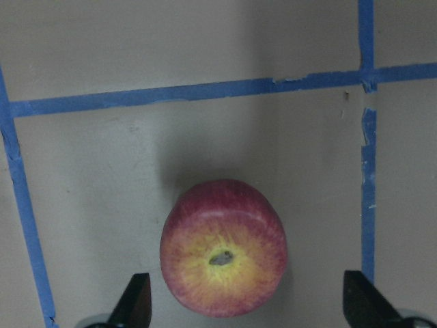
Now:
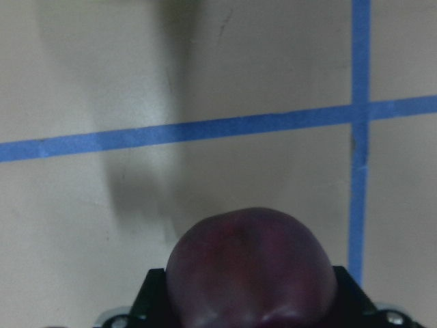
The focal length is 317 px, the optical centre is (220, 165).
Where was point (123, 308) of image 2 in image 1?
out of view
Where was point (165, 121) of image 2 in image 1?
out of view
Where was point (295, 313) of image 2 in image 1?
out of view
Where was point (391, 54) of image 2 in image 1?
[14, 61]
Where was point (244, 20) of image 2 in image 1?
out of view
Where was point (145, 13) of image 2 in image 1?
out of view
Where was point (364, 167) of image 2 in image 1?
[17, 159]
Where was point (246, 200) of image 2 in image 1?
out of view
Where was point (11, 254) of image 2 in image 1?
out of view
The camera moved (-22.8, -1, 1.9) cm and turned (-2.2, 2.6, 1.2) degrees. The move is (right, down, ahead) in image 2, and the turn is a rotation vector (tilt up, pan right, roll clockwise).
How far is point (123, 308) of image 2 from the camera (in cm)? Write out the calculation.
Match in image 1: out of view, so can't triangulate
Depth by eye ≈ 19.4 cm
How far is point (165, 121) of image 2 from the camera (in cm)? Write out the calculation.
Match in image 1: out of view, so can't triangulate
Depth by eye ≈ 16.7 cm
